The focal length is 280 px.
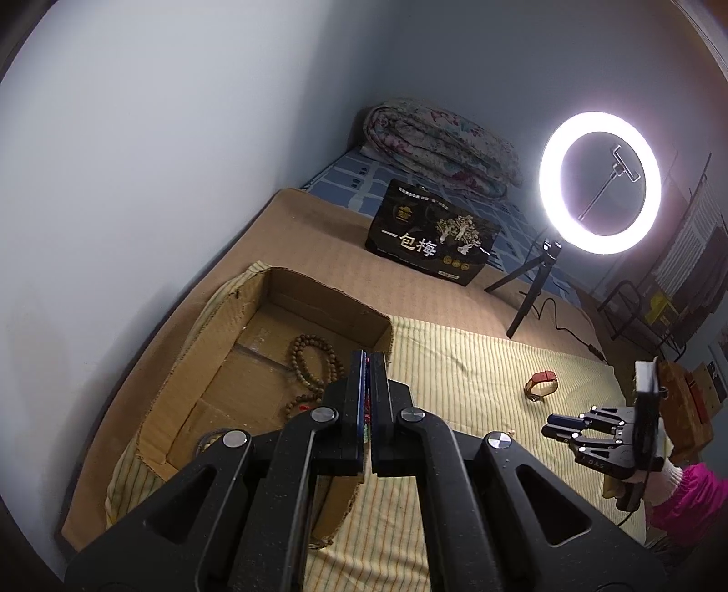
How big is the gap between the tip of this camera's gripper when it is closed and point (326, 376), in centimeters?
18.6

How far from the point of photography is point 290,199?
56.2 centimetres

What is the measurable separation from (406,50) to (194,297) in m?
1.499

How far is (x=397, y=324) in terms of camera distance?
41.0 centimetres

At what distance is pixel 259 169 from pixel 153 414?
0.415m

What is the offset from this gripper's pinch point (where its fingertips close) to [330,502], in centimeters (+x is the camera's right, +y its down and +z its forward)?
(-3.0, 15.2, 5.9)

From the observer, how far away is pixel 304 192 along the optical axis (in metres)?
0.597

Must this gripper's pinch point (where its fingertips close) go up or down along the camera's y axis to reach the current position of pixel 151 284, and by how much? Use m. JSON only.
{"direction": "up", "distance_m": 0.038}

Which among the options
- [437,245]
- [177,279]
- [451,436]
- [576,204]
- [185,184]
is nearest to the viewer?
[451,436]

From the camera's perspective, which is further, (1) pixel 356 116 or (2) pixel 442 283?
(1) pixel 356 116

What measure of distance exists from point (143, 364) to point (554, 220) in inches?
25.06

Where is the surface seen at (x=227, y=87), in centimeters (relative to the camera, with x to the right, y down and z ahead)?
(-16.3, -23.8, 24.1)

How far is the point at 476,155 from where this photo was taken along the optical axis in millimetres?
1016

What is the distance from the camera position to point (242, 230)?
46.6cm

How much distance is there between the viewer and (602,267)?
165.3cm

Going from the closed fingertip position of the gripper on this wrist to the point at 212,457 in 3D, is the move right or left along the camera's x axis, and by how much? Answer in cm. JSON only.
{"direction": "left", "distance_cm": 4.1}

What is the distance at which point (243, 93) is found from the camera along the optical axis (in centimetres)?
27.9

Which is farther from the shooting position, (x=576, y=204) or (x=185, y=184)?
(x=576, y=204)

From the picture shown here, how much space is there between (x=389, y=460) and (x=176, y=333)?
0.308 meters

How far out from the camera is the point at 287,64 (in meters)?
0.332

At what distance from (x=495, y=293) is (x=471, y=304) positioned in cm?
11.4

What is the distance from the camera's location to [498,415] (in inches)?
13.34

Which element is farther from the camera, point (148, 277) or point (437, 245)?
point (437, 245)

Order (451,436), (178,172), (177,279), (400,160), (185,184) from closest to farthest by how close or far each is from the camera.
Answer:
(451,436) → (178,172) → (185,184) → (177,279) → (400,160)

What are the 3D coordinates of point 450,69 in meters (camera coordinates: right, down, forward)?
(0.446, -1.130, 1.084)

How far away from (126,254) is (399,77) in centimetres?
144.7

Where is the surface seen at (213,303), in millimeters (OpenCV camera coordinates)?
(-188, 21, 312)
